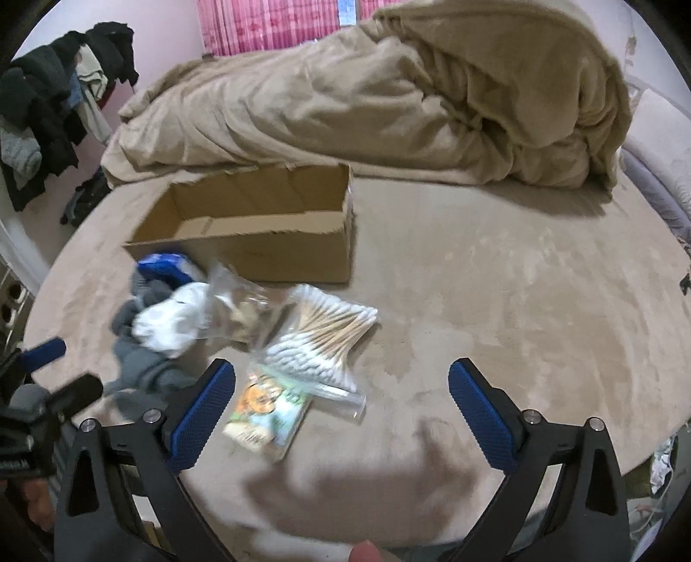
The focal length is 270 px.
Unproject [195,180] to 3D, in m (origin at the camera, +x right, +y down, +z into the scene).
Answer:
(-0.193, -0.135, 0.294)

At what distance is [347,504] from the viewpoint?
0.145 metres

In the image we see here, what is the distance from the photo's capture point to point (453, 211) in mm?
327

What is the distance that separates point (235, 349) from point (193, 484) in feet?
0.447

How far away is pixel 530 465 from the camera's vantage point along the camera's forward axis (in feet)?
0.146

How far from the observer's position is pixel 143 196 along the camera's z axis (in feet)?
1.392

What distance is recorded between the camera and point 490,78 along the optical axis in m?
0.253

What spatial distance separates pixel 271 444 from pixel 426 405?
0.119 metres

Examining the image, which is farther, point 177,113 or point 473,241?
point 177,113

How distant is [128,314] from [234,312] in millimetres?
140

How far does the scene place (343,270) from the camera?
0.237 m

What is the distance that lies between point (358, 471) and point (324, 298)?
137 mm

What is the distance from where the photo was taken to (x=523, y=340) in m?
0.205

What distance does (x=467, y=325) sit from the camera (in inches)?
8.71

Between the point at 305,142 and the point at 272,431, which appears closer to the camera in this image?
the point at 272,431

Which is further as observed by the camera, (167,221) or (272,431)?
(167,221)

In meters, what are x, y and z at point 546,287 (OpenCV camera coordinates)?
(0.235, 0.005, 0.239)

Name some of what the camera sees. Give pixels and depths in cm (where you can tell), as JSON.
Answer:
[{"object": "small clear bag", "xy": [241, 311]}, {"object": "tissue pack", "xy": [267, 411], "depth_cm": 16.8}]
